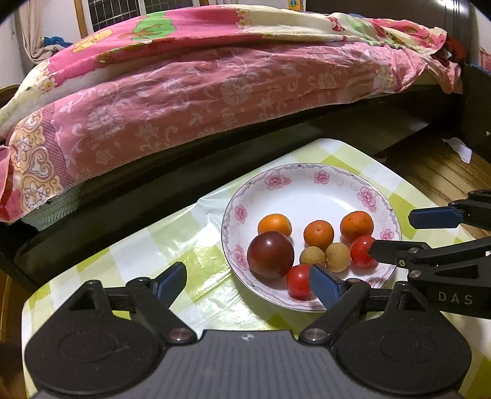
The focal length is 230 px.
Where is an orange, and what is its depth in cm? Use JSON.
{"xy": [319, 233], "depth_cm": 20.8}
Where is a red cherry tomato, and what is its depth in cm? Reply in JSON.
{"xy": [360, 247], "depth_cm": 18.3}
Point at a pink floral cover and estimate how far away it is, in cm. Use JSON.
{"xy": [212, 87], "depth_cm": 24.1}
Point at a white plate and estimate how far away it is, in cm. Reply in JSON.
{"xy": [307, 193], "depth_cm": 26.9}
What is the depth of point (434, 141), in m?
0.831
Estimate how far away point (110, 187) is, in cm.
24.3
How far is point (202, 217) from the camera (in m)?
0.265
